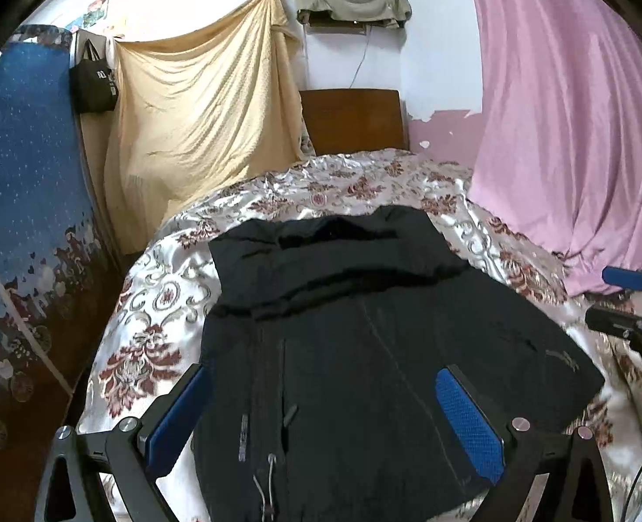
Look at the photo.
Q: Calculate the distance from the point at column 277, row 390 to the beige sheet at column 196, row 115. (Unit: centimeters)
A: Approximately 146.8 cm
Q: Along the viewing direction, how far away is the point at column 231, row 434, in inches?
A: Approximately 8.4 in
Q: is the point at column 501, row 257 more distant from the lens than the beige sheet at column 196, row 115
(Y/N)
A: N
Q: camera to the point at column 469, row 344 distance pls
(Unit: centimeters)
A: Approximately 29.6 cm
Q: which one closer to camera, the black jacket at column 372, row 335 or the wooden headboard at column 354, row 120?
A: The black jacket
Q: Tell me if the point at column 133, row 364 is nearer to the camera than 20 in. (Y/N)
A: Y
